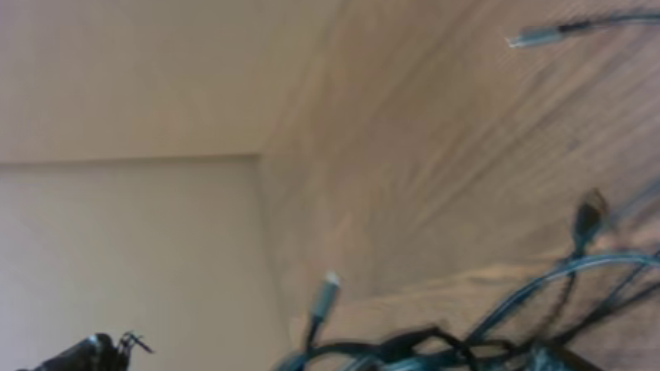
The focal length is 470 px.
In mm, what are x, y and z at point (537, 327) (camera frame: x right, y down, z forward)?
(161, 110, 358)

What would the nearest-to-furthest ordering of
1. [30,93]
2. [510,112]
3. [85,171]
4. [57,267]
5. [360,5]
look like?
1. [510,112]
2. [360,5]
3. [30,93]
4. [57,267]
5. [85,171]

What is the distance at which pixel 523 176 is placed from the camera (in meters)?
0.357

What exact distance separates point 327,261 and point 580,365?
69.4 cm

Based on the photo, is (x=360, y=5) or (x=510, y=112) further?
(x=360, y=5)

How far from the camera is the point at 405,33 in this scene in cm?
48.7

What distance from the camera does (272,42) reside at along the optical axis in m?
0.670

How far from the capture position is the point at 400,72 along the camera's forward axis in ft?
1.649

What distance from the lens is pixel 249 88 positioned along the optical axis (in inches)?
30.89

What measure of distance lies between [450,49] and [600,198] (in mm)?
192

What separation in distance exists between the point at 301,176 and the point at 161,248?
388 millimetres

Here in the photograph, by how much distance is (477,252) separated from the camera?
41.4cm

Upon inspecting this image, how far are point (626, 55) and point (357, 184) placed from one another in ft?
1.279

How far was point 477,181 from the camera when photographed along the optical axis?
0.407m

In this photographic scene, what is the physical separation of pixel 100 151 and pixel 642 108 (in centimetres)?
90.4

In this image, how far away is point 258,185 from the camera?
1110 mm

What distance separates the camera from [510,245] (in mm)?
377

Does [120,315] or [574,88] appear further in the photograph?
[120,315]

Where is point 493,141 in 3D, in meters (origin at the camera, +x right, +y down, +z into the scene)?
(0.135, -0.037, 0.383)

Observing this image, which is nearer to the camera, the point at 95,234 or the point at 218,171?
the point at 95,234

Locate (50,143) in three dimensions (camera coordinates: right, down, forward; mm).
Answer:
(-513, -76, 852)

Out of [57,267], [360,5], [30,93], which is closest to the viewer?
[360,5]

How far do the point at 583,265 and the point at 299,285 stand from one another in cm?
65.6
